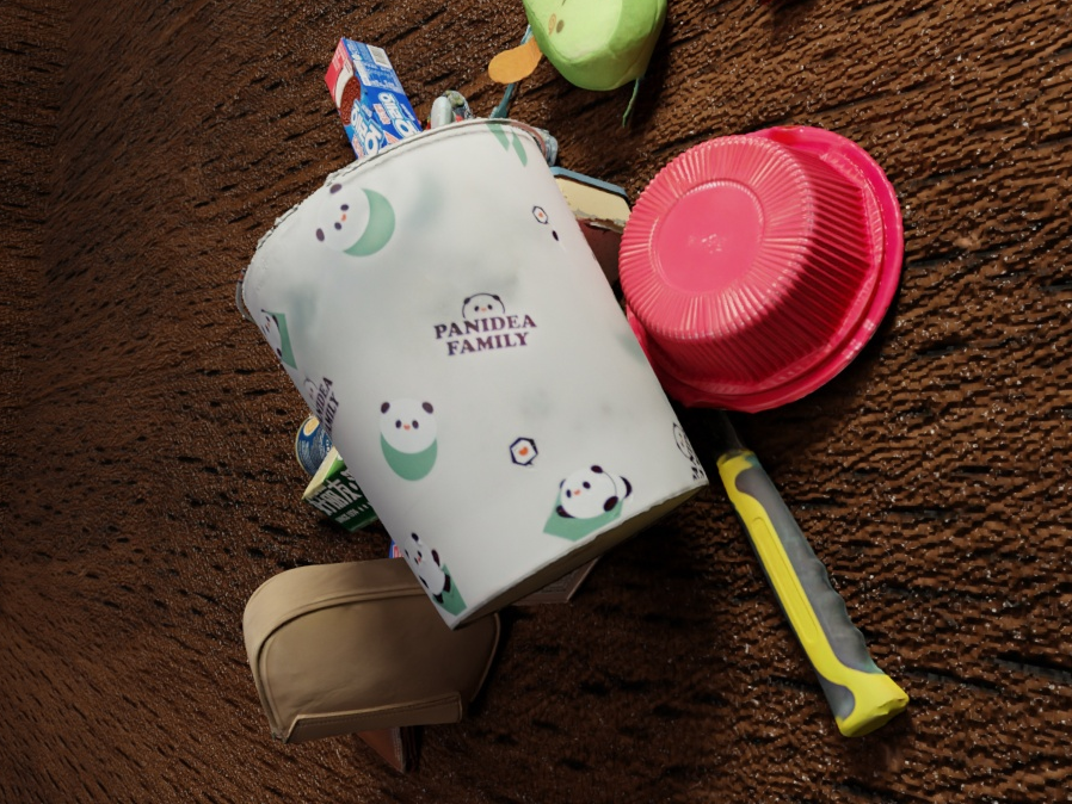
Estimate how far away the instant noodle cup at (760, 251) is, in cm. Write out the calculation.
Endpoints: (757, 130), (757, 412)
True size: about 17.6 cm
Size in the image = 412 - 130 = 282 px
Focal length: about 1100 px
Distance from the camera = focal length * true size / size in the image = 1100 * 17.6 / 282 = 68.7 cm
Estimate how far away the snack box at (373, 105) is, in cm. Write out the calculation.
Endpoints: (343, 38), (392, 143)
True size: about 12.5 cm
Size in the image = sqrt((392 - 343)^2 + (143 - 38)^2) = 116 px
Distance from the camera = focal length * true size / size in the image = 1100 * 12.5 / 116 = 118.5 cm
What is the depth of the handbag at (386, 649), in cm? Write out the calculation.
Endpoints: (245, 646), (496, 646)
True size: about 20.7 cm
Size in the image = 496 - 245 = 251 px
Distance from the camera = focal length * true size / size in the image = 1100 * 20.7 / 251 = 90.7 cm
